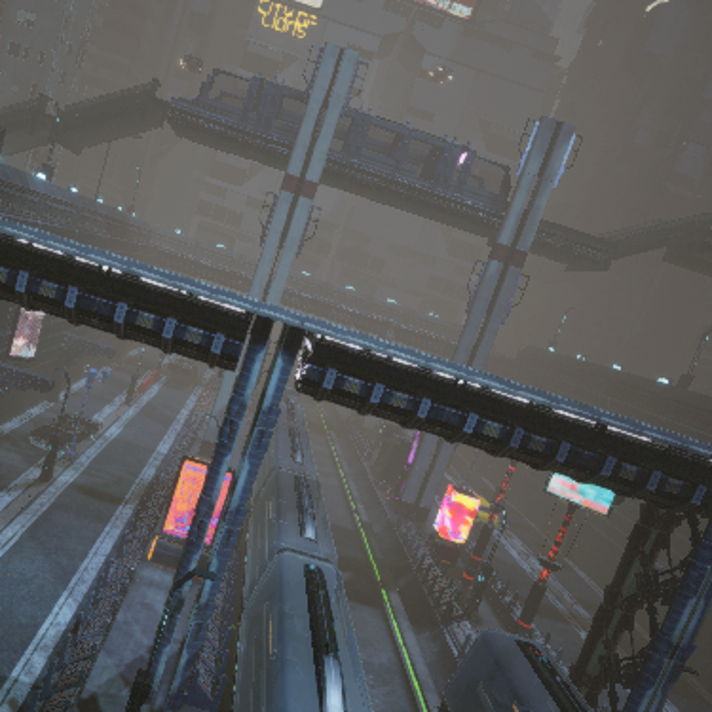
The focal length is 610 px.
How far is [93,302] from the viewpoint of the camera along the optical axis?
1521 cm

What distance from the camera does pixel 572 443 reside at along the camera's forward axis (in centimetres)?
1827

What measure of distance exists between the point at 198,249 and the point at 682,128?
57546 mm

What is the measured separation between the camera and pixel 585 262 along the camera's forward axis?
146 feet

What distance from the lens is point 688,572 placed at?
61.3 ft

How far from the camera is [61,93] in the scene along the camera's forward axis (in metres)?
60.9

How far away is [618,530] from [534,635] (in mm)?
16231

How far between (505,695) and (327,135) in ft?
103

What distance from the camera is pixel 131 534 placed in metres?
25.8

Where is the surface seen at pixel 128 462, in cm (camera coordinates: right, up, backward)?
(-1354, -628, -3405)

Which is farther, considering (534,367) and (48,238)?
(534,367)

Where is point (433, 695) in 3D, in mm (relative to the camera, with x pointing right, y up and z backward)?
(2822, -13143, -23843)

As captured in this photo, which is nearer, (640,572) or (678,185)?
(640,572)

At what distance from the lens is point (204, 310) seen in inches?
607

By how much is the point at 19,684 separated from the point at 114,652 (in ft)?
10.7

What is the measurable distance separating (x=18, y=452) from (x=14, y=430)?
3.36m

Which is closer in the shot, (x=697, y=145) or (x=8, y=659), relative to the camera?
(x=8, y=659)

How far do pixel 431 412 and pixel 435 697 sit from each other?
44.3 feet

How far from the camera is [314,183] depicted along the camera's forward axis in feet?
125

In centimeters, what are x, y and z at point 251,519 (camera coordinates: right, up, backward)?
(-493, -752, -2730)

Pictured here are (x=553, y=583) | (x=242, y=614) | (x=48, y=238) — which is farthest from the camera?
(x=553, y=583)

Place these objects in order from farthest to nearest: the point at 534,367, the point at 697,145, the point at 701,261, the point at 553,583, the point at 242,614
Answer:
the point at 697,145
the point at 534,367
the point at 701,261
the point at 553,583
the point at 242,614

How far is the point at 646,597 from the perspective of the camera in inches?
791
